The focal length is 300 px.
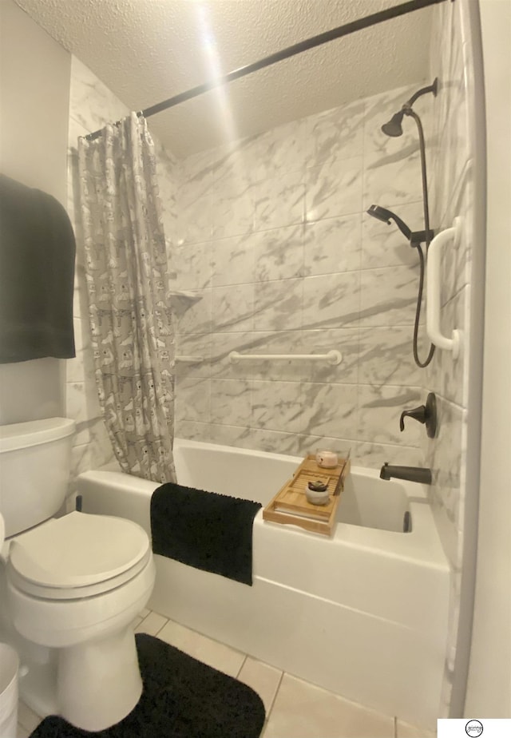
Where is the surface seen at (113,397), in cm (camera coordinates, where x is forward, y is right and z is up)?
(136, -64, -13)

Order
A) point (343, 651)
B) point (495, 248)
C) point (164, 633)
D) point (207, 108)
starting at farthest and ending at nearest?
point (207, 108)
point (164, 633)
point (343, 651)
point (495, 248)

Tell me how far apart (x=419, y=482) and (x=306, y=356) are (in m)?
0.74

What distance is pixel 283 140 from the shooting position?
5.63 ft

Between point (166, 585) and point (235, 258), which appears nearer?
point (166, 585)

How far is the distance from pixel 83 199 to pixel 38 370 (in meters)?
0.80

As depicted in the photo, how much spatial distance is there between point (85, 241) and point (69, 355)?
0.53m

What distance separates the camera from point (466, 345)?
2.26 feet

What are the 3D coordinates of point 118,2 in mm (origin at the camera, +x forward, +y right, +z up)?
(1146, -525, 1404)

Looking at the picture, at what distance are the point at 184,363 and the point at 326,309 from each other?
99 cm

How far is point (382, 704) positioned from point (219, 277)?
196 cm

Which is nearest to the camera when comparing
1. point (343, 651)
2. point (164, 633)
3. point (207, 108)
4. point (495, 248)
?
point (495, 248)

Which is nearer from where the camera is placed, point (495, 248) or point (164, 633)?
point (495, 248)

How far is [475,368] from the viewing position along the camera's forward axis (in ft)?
2.23

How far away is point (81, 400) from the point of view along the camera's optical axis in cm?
142

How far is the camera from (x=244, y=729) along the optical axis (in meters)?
0.85

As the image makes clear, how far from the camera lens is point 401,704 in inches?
34.1

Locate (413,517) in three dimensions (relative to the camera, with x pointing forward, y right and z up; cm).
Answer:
(106, 56, -53)

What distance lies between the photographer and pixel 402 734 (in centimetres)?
84

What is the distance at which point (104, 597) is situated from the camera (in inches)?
31.3

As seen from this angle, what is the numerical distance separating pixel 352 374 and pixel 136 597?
1.27 m

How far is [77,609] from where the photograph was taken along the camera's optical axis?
774 millimetres
